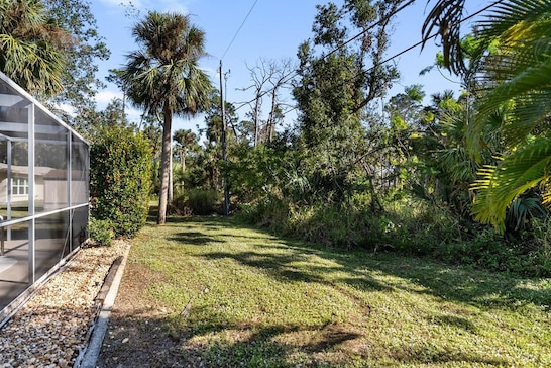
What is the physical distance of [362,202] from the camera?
909cm

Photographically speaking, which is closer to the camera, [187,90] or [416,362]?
[416,362]

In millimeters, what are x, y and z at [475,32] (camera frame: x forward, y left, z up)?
(2498, -1488, 1123)

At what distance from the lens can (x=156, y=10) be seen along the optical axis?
10.8 m

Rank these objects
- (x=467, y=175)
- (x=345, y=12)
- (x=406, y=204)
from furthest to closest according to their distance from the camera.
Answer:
(x=345, y=12)
(x=406, y=204)
(x=467, y=175)

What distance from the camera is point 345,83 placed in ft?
45.1

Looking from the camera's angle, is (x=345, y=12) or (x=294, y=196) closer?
(x=294, y=196)

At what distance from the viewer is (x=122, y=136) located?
7768 mm

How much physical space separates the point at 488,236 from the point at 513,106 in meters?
4.91

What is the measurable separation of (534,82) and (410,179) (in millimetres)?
6425

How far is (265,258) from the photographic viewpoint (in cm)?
653

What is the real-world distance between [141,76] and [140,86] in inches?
14.1

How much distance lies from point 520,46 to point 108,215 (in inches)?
318

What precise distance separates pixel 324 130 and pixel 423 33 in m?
8.36

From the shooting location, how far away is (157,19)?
10.7 meters

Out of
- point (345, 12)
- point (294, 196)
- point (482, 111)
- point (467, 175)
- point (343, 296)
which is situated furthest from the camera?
point (345, 12)

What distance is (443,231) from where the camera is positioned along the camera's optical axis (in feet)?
23.6

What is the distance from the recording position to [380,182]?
29.5ft

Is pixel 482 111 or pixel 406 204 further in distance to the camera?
pixel 406 204

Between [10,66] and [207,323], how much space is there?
8.25 meters

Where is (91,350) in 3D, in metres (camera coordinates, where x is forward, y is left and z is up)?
(2.76, 1.65, -1.49)

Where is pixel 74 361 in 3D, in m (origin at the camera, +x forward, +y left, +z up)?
(2.58, 1.70, -1.49)

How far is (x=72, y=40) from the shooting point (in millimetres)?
9625
